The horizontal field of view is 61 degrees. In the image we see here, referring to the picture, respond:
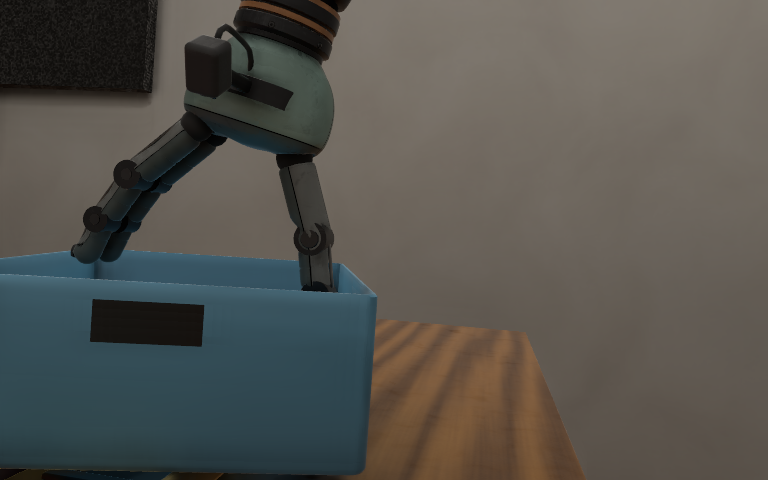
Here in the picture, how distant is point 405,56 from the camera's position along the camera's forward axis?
1.728 metres

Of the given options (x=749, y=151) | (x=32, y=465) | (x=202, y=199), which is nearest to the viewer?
(x=32, y=465)

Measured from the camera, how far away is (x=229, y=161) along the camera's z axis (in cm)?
180.6

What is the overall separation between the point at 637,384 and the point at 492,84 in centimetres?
85.4

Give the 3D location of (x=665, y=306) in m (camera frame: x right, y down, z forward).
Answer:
(0.708, 0.167, 1.626)

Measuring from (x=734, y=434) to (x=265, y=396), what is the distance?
1.615 meters

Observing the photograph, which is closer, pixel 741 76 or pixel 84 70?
pixel 741 76

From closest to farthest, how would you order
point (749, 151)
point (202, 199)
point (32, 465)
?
point (32, 465) → point (749, 151) → point (202, 199)

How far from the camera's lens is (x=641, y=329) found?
1.635m

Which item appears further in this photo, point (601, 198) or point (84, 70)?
point (84, 70)

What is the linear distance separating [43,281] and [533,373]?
0.610 metres

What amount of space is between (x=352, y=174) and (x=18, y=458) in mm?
1455

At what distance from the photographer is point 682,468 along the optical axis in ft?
5.317

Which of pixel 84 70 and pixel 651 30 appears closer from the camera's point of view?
pixel 651 30

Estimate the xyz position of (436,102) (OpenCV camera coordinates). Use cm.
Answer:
(13.9, -36.5, 171.5)

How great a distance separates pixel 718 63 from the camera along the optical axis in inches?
63.19

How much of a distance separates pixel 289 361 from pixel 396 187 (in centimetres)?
140.5

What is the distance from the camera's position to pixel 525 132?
1.679 metres

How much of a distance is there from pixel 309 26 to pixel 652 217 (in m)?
1.456

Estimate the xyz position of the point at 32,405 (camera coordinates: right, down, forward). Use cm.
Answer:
(-17.9, 8.4, 32.9)

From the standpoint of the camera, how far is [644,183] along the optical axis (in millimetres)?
1633

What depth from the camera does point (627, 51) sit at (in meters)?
1.639

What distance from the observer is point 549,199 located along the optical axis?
5.479 ft
